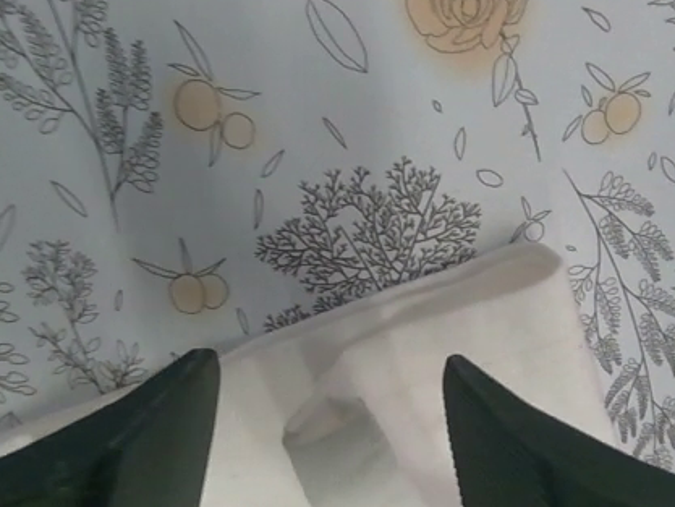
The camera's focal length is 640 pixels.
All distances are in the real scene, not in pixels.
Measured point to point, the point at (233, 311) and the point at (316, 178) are 4 centimeters apart.
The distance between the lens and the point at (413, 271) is 17 centimeters.
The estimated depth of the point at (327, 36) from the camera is 15 centimeters.
